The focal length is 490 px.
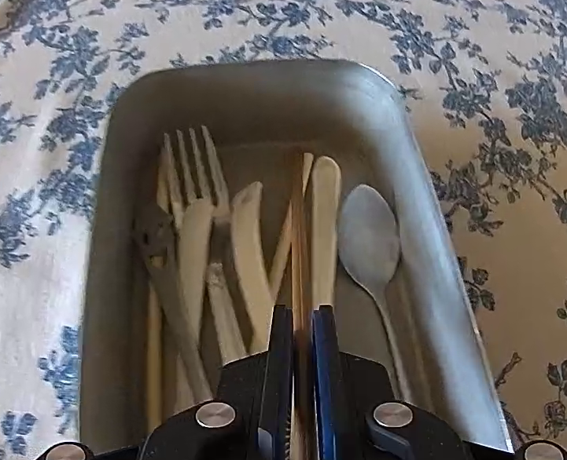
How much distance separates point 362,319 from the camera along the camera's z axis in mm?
199

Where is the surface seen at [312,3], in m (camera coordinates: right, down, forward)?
(0.020, -0.165, 0.325)

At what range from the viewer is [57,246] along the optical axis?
216 millimetres

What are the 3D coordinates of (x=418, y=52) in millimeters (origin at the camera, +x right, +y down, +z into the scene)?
(91, -119, 303)

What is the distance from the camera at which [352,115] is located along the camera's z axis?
0.228 metres

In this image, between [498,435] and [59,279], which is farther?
[59,279]

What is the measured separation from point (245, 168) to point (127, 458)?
17.5cm

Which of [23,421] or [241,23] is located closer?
[23,421]

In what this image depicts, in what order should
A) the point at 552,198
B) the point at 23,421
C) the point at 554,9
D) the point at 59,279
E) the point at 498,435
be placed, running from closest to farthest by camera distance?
the point at 498,435
the point at 23,421
the point at 59,279
the point at 552,198
the point at 554,9

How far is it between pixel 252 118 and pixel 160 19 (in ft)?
0.476

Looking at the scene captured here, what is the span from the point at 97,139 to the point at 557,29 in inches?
14.41

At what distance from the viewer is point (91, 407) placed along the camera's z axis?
131 mm

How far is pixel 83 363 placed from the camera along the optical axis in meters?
0.131

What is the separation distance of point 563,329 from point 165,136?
0.210 m

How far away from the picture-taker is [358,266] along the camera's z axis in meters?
0.204

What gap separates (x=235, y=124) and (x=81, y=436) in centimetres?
16.1

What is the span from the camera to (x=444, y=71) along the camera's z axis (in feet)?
0.962

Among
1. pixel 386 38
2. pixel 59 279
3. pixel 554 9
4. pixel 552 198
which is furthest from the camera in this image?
pixel 554 9

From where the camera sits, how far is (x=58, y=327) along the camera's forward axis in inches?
7.61

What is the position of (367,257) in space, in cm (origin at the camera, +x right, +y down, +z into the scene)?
(3.6, 1.2, 20.4)

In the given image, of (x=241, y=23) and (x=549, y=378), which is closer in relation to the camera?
(x=549, y=378)

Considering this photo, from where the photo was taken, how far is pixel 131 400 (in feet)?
0.550

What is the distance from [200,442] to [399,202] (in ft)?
0.519
